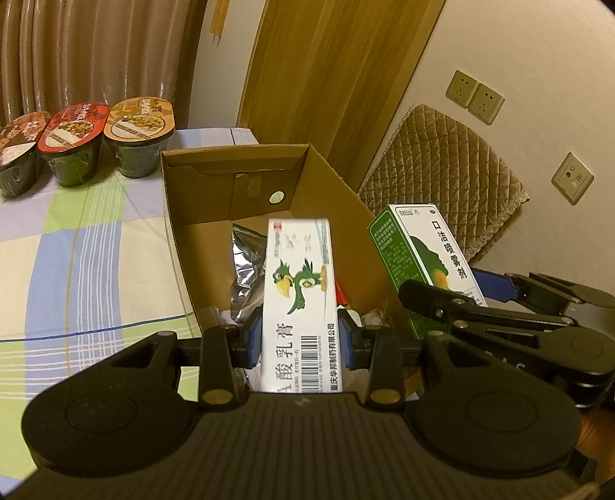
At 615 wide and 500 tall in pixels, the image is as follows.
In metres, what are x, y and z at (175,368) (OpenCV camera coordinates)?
(-0.041, 0.040, 0.081)

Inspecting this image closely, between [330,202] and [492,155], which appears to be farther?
[492,155]

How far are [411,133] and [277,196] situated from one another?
19.72 inches

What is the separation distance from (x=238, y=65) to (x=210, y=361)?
729 millimetres

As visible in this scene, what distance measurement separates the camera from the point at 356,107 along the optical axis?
0.760m

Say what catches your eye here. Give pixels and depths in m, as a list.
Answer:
- white parrot carton (298, 292): 0.146 m
- table (77, 245): 0.318 m
- crinkled foil pouch (246, 269): 0.341 m
- cardboard box (214, 169): 0.352 m

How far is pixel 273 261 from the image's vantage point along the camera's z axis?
156mm

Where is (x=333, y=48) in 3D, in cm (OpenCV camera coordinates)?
(7.6, -47.8, 57.9)

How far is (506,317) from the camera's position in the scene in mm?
105

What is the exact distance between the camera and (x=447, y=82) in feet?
2.106

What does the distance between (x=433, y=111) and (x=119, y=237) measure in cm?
79.1

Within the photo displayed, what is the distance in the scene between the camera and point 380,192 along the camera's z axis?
33.44 inches

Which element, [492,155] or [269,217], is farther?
[492,155]

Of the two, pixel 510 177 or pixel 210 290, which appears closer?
pixel 210 290

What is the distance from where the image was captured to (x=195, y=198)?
372 millimetres

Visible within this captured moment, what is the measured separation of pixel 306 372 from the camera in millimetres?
125

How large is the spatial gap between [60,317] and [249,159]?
32.3 cm

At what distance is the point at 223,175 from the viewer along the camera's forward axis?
36.6 centimetres
